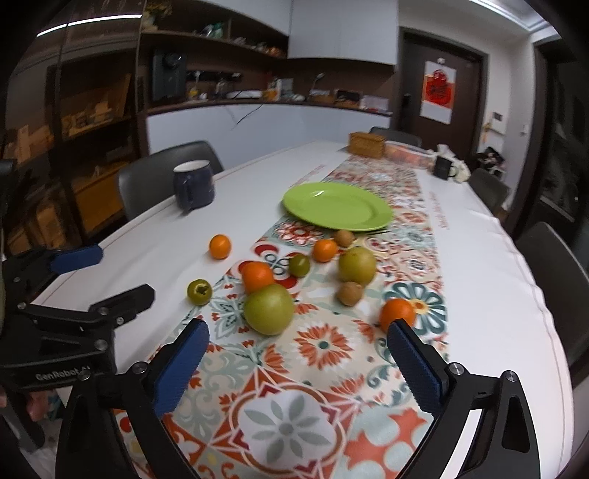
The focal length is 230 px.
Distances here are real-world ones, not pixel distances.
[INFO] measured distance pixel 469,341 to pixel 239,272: 31 centimetres
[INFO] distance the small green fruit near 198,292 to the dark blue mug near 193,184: 26 centimetres
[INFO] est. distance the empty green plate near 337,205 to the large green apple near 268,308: 32 centimetres
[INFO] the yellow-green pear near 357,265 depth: 25 centimetres
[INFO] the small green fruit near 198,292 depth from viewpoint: 23 centimetres
